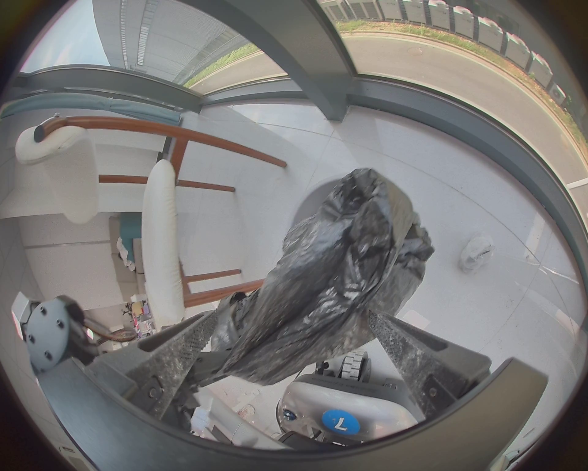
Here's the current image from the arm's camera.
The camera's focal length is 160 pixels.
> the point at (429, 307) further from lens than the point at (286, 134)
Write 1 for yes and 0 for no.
0
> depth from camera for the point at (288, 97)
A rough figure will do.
roughly 22 inches
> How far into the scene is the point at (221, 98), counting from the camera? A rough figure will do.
roughly 32 inches
